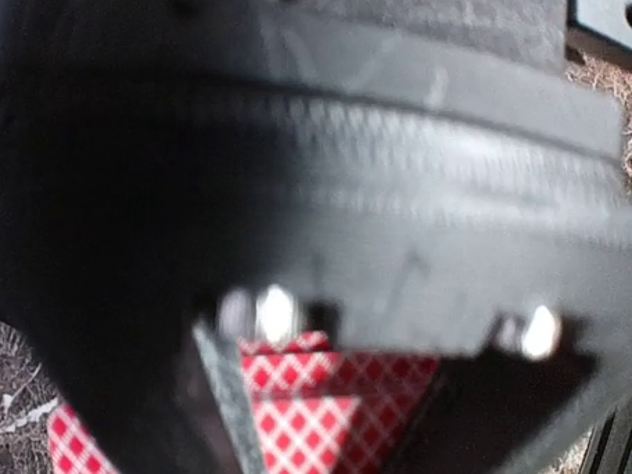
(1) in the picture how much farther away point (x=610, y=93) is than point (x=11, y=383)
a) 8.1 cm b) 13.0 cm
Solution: a
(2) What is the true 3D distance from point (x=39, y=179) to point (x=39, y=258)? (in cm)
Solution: 0.7 cm
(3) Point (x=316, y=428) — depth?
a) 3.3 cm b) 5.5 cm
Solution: b
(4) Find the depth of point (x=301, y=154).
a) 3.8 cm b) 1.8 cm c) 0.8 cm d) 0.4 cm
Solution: a
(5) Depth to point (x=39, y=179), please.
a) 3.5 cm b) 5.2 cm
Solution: a
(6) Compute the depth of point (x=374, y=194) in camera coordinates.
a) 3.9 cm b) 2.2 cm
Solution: a
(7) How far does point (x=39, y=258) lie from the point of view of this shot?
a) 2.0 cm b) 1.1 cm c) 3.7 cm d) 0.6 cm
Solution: c
